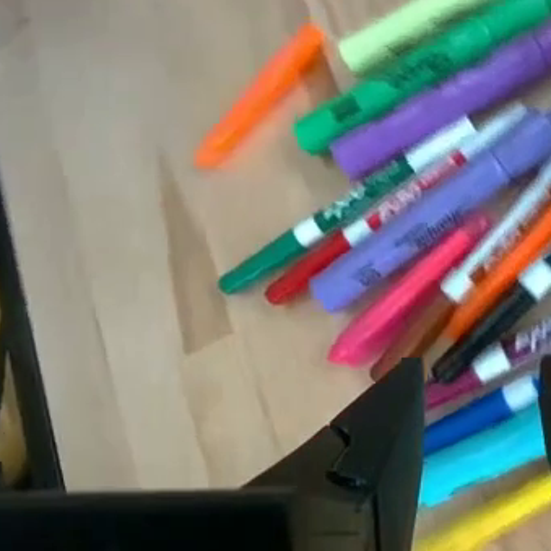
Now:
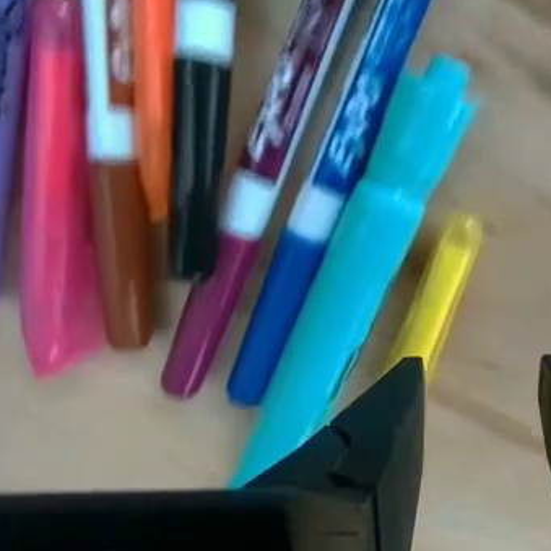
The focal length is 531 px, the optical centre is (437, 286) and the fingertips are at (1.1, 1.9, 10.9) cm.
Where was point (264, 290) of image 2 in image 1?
[465, 407]
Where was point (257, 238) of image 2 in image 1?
[483, 382]
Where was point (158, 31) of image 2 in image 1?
[516, 264]
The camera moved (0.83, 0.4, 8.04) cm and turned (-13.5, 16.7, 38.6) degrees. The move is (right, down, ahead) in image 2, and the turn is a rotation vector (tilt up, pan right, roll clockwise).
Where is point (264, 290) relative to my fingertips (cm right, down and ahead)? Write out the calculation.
Match in image 1: (465, 407)
Lens distortion: small
Without the rotation = (465, 407) rotated by (13.5, -16.7, -38.6) degrees = (349, 296)
Parallax in x = 349 − 264 = 85 px
Pixels from centre = 349 − 437 = -88 px
Depth = (focal length × move right − pixels from centre × move ahead) / parallax = (531 × 0.83 − (-88) × 8.04) / 85 = (440.73 − (-707.52)) / 85 = 1148.25 / 85 = 13.5 cm
Right of the camera = (x − centre x) × depth / focal length = (264 − 437) × 13.5 / 531 = -4.4 cm
Down from the camera = (y − centre y) × depth / focal length = (290 − 286) × 13.5 / 531 = 0.1 cm
Offset = (right, down, depth) − fingertips = (-4.4, 0.1, 13.5) − (1.1, 1.9, 10.9) = (-5.5, -1.8, 2.6) cm
Between the fingers? no
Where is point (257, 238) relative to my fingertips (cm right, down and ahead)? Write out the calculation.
Match in image 1: (483, 382)
Lens distortion: small
Without the rotation = (483, 382) rotated by (13.5, -16.7, -38.6) degrees = (347, 266)
Parallax in x = 347 − 257 = 90 px
Pixels from centre = 347 − 437 = -90 px
Depth = (focal length × move right − pixels from centre × move ahead) / parallax = (531 × 0.83 − (-90) × 8.04) / 90 = (440.73 − (-723.6)) / 90 = 1164.33 / 90 = 12.9 cm
Right of the camera = (x − centre x) × depth / focal length = (257 − 437) × 12.9 / 531 = -4.4 cm
Down from the camera = (y − centre y) × depth / focal length = (238 − 286) × 12.9 / 531 = -1.2 cm
Offset = (right, down, depth) − fingertips = (-4.4, -1.2, 12.9) − (1.1, 1.9, 10.9) = (-5.5, -3.1, 2.0) cm
Between the fingers? no
